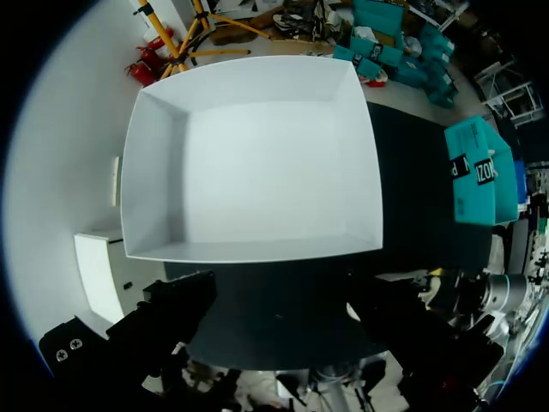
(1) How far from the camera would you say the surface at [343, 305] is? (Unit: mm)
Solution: The z-distance from the camera to the surface at [343, 305] is 348 mm.
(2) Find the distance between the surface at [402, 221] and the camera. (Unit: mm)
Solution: Relative to the camera, the surface at [402, 221] sits at a depth of 348 mm.
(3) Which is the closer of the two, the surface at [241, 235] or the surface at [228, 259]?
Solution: Of the surface at [241, 235] and the surface at [228, 259], the shallower in depth is the surface at [228, 259].
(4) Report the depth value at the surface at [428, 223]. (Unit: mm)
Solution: The distance from the camera to the surface at [428, 223] is 348 mm.
